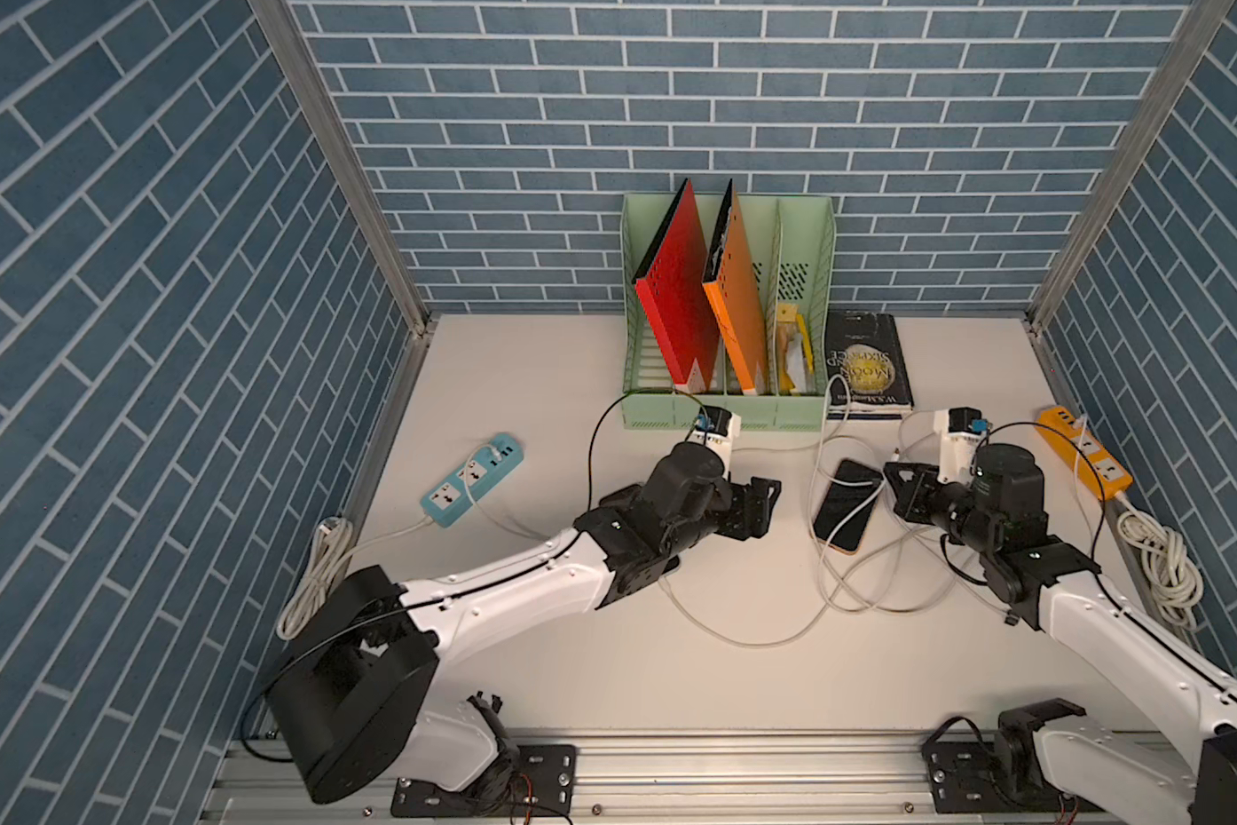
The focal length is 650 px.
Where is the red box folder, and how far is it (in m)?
(674, 289), 0.860 m
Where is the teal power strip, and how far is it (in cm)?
(447, 499), 95.5 cm
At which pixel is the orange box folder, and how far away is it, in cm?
(730, 282), 91.1 cm
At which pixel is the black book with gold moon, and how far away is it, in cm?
(862, 349), 115.2 cm
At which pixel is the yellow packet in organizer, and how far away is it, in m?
(794, 353), 1.119 m
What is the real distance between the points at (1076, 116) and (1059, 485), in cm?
55.6
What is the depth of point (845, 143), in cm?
99.7
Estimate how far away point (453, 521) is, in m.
0.956
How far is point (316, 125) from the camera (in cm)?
95.0
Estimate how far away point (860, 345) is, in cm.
116.0
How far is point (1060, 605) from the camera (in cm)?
57.7
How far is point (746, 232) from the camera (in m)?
1.067
